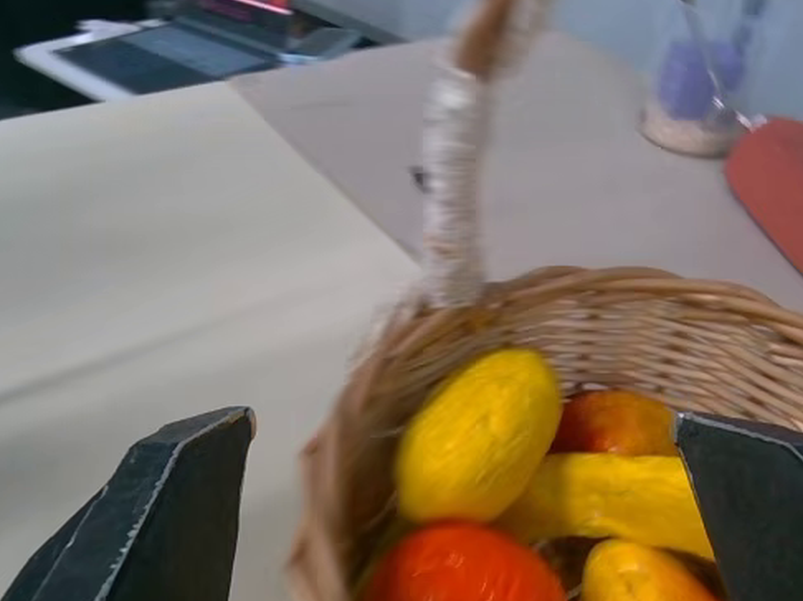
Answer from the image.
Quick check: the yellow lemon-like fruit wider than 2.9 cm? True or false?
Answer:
true
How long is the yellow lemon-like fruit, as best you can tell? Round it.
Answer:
7 cm
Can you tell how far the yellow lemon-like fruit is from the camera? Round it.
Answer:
21 cm
